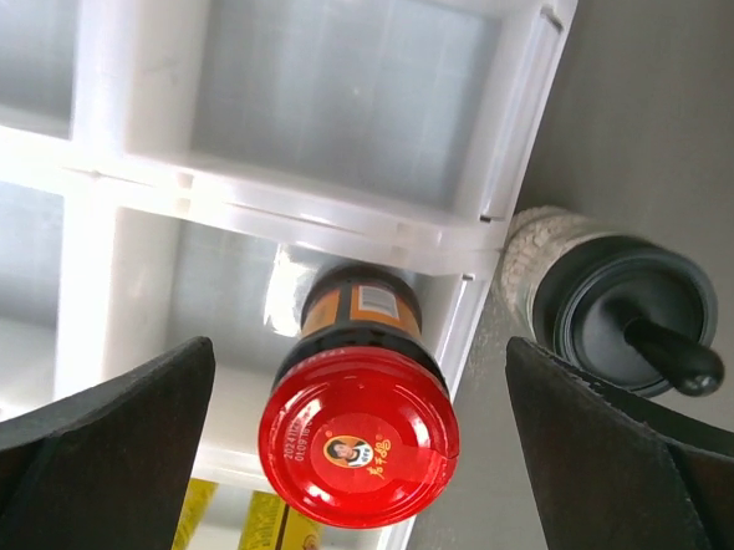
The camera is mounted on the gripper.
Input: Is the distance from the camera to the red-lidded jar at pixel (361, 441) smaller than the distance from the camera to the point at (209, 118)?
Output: Yes.
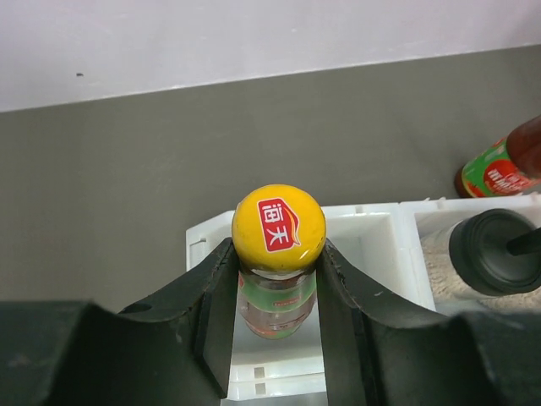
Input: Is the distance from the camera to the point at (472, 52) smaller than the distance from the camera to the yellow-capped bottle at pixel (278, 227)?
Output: No.
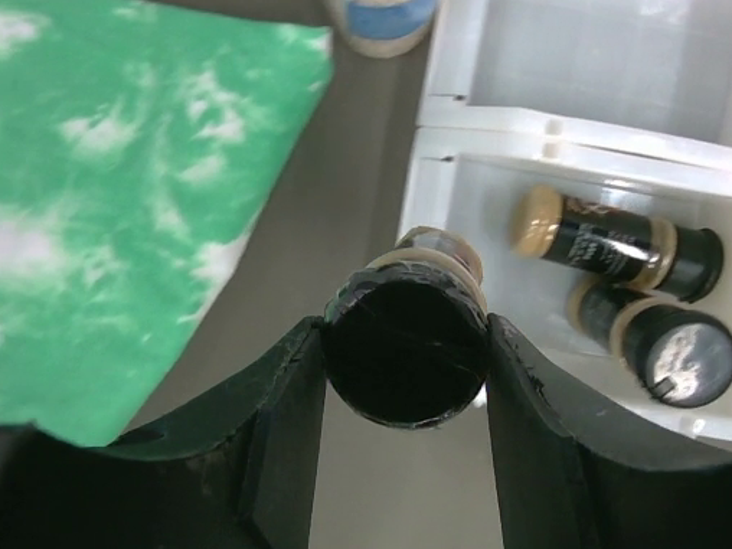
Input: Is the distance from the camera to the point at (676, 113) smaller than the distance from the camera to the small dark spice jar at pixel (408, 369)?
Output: No.
